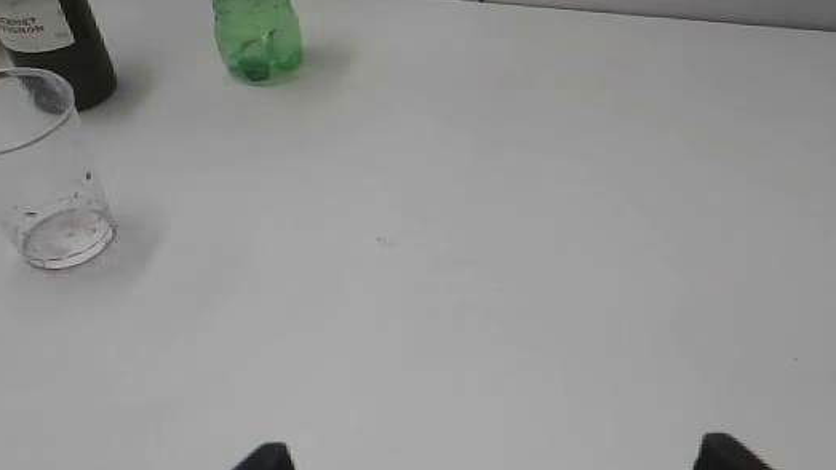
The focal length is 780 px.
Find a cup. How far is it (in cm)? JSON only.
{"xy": [43, 187], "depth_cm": 39.8}
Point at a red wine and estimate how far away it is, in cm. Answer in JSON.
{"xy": [58, 35], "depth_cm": 49.7}
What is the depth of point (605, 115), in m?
0.553
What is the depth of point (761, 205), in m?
0.495
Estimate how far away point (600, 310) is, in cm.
43.5
